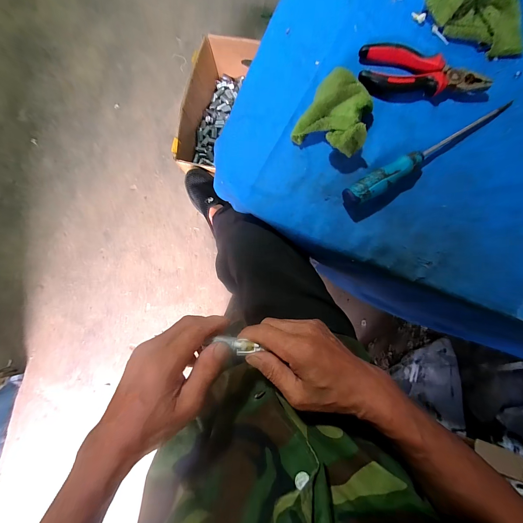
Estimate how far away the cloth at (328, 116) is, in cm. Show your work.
Opposite edges: (345, 68), (298, 145)
Physical span across the line of sight ≈ 11.2 cm
Span in the image = √((345 - 298)² + (145 - 68)²) = 90 px
Focal length ≈ 260 px
Distance from the camera = focal length · physical span / span in the image = 260 · 11.2 / 90 = 32.4 cm
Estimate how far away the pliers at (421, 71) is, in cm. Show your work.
Opposite edges: (358, 76), (491, 80)
Physical span across the line of sight ≈ 17.2 cm
Span in the image = √((491 - 358)² + (80 - 76)²) = 133 px
Distance from the camera = focal length · physical span / span in the image = 260 · 17.2 / 133 = 33.6 cm
